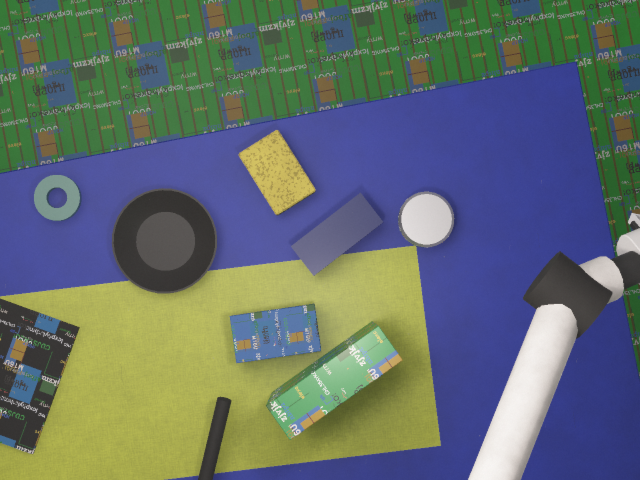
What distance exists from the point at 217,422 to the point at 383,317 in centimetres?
30.4

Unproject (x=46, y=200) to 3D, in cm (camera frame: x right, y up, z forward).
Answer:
(-42.0, 6.1, 259.8)

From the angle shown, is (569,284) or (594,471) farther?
(594,471)

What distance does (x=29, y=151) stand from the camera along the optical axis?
347.5cm

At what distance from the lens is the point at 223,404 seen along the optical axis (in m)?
2.535

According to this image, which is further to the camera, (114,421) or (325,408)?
(114,421)

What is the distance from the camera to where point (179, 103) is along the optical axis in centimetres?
347.7

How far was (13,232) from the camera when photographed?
8.584 ft

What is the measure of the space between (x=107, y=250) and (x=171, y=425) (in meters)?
0.287

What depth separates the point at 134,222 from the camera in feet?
8.553

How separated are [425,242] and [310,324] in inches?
8.58

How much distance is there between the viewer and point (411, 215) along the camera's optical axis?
8.469 feet

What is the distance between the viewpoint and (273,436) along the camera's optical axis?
2.608 m

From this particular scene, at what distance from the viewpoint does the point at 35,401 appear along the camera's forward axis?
2.598 meters

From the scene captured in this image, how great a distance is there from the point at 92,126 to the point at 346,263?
40.77 inches

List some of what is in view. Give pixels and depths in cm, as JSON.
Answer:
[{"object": "can", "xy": [426, 219], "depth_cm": 258.1}, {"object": "box", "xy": [275, 333], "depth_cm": 253.8}]

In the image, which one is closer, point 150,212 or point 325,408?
point 325,408

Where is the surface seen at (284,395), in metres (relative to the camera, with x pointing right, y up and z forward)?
(-0.048, -0.212, 2.313)
